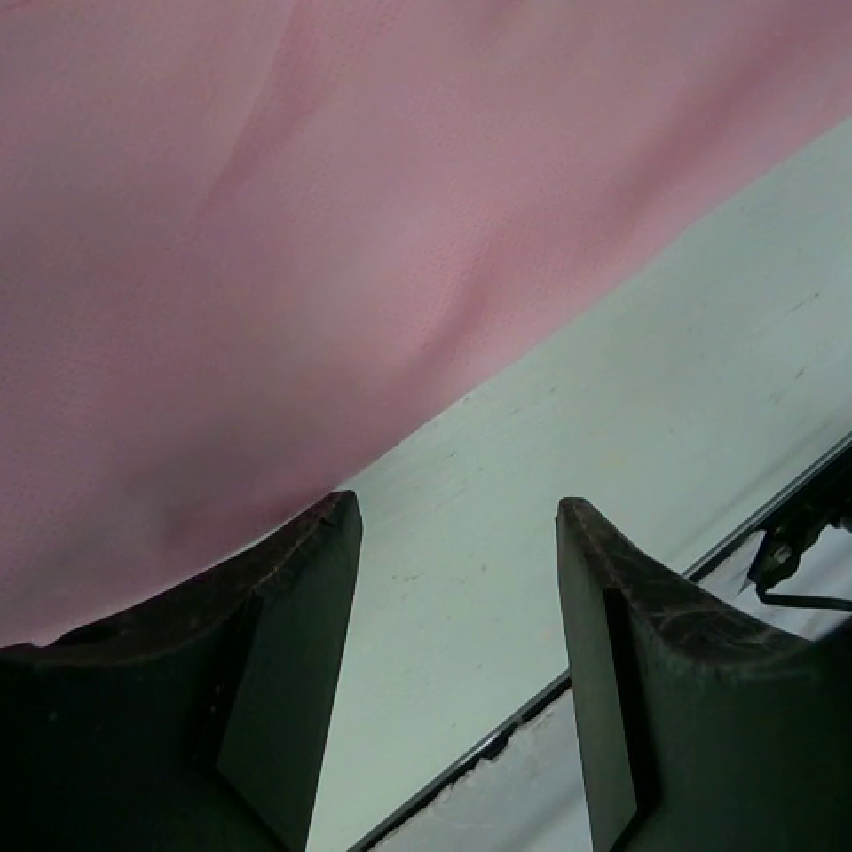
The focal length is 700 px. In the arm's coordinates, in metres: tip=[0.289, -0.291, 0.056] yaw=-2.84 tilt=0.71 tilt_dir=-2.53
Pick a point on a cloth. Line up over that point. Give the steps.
Cloth: at (238, 235)
Spot straight below the gripper: (372, 434)
Error right in the picture ≈ -0.021 m
Error up in the picture ≈ 0.057 m
Picture right, in the arm's axes = (cos(yaw), sin(yaw)) = (cos(-2.84), sin(-2.84)) = (-0.955, -0.297)
Picture up, in the arm's axes = (-sin(yaw), cos(yaw)) = (0.297, -0.955)
Move = error right × picture right + error up × picture up = -0.021 × (-0.955, -0.297) + 0.057 × (0.297, -0.955) = (0.037, -0.048) m
Goal = tip + move = (0.289, -0.291) + (0.037, -0.048) = (0.326, -0.339) m
Distance to move = √(0.037² + (-0.048)²) = 0.061 m
Lined up already (within 0.02 m)? 0.061 ≥ 0.02, so no
